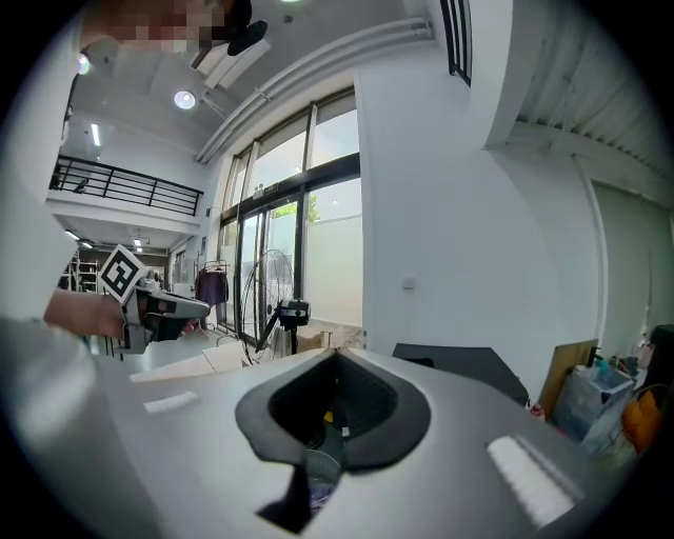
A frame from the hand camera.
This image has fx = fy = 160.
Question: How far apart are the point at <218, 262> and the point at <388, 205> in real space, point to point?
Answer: ~306.0 cm

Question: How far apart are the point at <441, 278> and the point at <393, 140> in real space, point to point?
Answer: ~133.0 cm

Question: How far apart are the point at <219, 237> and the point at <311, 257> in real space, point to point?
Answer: ~251.3 cm

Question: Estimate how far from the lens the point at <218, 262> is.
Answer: ~266.7 cm

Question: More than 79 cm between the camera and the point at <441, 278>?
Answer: yes

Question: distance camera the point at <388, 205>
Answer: ~124.3 cm

